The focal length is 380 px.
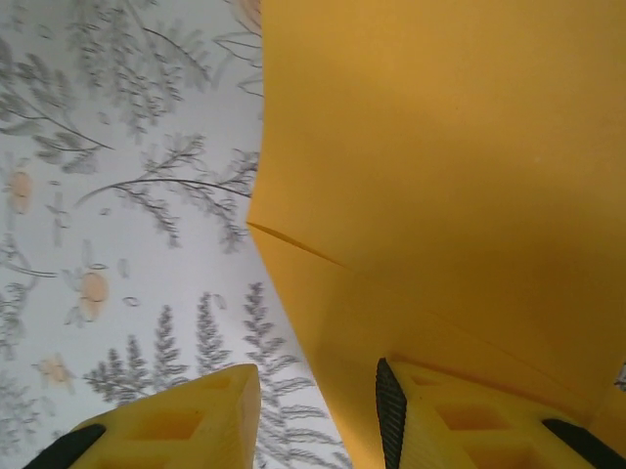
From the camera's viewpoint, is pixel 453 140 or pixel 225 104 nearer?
pixel 453 140

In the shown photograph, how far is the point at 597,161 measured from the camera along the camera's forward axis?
0.064 m

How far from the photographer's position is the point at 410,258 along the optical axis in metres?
0.082

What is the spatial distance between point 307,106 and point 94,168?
9.4cm

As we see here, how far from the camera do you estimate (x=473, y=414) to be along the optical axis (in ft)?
0.233

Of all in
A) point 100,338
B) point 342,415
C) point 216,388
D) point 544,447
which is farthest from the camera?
point 100,338

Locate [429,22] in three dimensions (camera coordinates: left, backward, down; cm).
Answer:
(-2.2, -7.2, -4.0)

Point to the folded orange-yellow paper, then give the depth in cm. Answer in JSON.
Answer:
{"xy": [440, 148], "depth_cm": 7.4}

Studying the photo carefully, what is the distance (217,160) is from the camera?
4.72 inches

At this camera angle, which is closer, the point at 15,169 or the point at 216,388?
the point at 216,388

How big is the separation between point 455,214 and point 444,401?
3.5 centimetres

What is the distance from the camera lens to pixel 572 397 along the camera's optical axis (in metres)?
0.068

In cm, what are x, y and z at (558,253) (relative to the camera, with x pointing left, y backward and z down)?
(-4.2, -6.6, 0.3)

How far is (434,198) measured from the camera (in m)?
0.077

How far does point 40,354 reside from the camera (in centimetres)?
16.0

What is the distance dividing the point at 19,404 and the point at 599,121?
228mm

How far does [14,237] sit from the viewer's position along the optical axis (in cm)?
16.2

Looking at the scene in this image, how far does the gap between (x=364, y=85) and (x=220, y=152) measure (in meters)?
0.056
